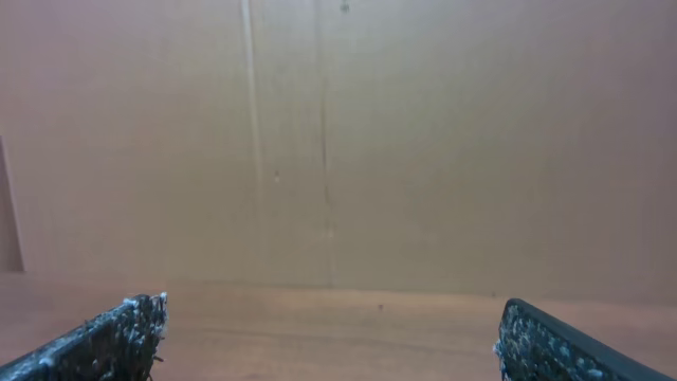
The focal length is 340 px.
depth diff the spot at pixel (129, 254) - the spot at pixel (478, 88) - 22.4 cm
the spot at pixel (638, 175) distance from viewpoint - 52.5 cm
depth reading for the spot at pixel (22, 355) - 52.2 cm
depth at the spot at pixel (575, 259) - 56.3 cm
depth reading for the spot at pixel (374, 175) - 62.3 cm
